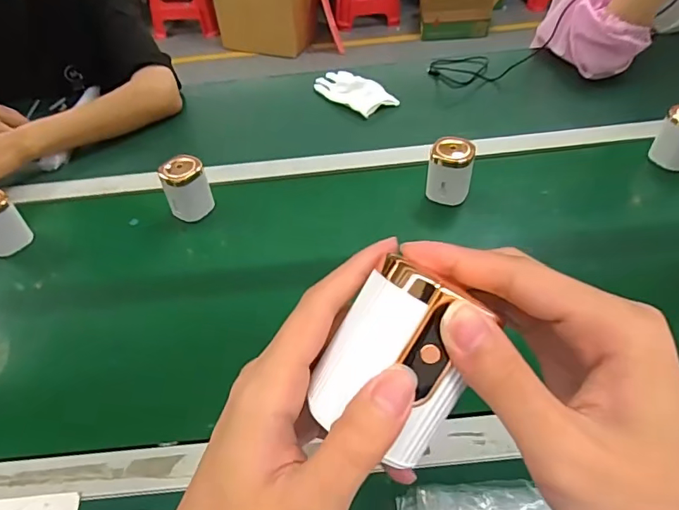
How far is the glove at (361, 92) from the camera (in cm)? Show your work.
Edge pixels: (327, 72), (397, 106)
Actual span ≈ 14.1 cm
Span in the image = √((397 - 327)² + (106 - 72)²) = 78 px
Focal length ≈ 490 px
Distance from the camera = focal length · actual span / span in the image = 490 · 14.1 / 78 = 88.6 cm
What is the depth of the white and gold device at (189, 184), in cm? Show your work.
Edge pixels: (175, 156), (198, 221)
Actual span ≈ 9.7 cm
Span in the image = √((198 - 175)² + (221 - 156)²) = 69 px
Distance from the camera = focal length · actual span / span in the image = 490 · 9.7 / 69 = 68.9 cm
